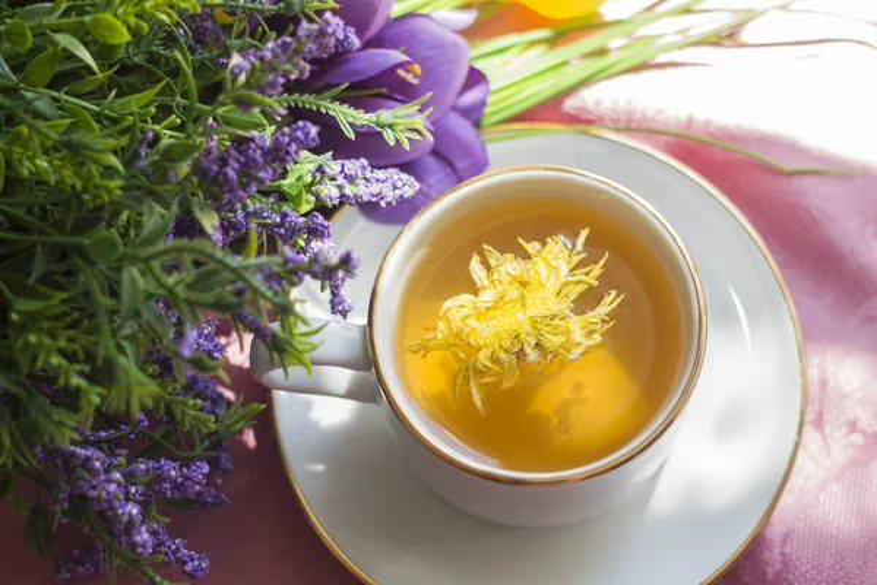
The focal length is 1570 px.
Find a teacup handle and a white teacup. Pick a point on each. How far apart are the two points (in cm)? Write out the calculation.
Teacup handle: at (325, 364), depth: about 40.0 cm
White teacup: at (426, 438), depth: about 39.9 cm
Gap across the image: about 3.2 cm
Depth gap = 40.0 - 39.9 = 0.1 cm
Total distance = sqrt(gap across the image^2 + depth gap^2) = sqrt(3.2^2 + 0.1^2) = 3.2 cm
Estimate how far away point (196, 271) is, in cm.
32.6
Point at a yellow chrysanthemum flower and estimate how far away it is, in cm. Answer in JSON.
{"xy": [519, 315], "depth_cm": 39.9}
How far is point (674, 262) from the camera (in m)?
0.414
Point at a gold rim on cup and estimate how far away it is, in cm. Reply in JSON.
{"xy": [573, 474], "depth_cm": 39.2}
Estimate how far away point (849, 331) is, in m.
0.471
